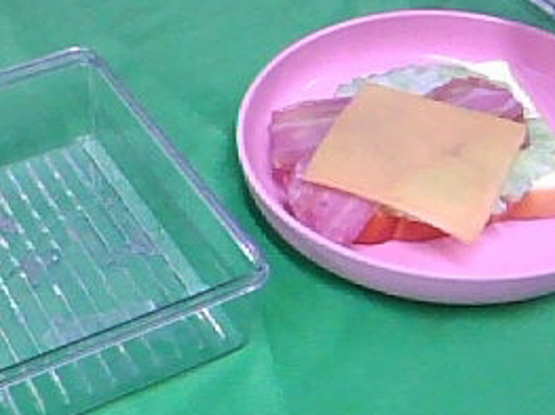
required jaw opening for the cheese located at (418, 154) (mm) ... 86
